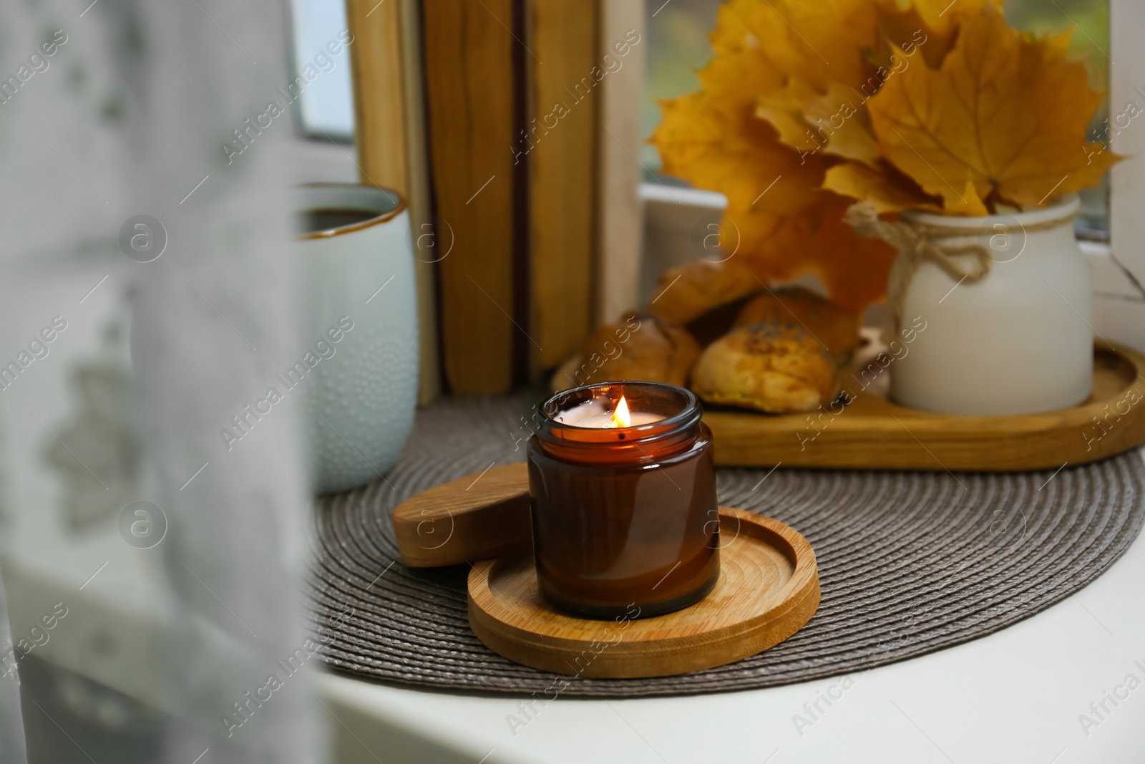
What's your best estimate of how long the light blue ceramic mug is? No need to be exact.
13 cm.
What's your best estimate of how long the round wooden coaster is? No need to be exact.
12 cm.
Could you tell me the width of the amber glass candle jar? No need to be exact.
6 cm.
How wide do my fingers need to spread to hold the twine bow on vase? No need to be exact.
7 cm.
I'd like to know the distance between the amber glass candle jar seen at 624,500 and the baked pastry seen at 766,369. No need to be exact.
17 cm.
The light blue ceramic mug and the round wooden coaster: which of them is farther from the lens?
The light blue ceramic mug.
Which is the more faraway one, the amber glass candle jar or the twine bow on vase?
The twine bow on vase.
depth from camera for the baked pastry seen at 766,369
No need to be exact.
72 cm.
